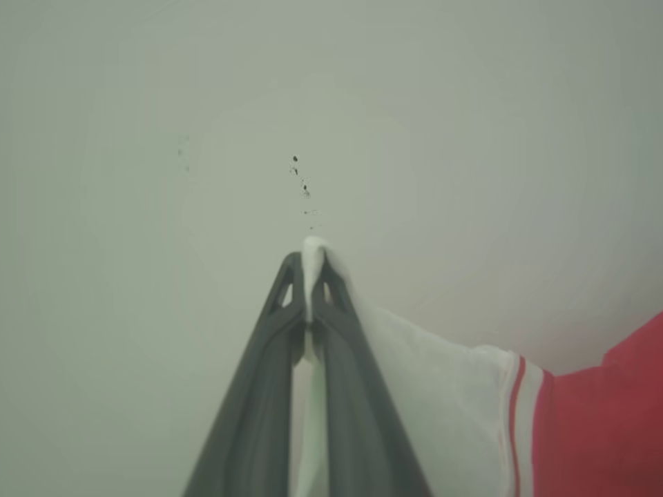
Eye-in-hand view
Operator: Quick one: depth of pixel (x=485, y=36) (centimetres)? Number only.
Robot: 42.0
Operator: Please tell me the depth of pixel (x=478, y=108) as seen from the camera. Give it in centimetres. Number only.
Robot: 42.4
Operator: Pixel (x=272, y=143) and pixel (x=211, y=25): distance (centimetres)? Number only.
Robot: 16.6
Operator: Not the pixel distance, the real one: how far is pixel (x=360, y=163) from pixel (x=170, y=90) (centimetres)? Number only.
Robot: 25.6
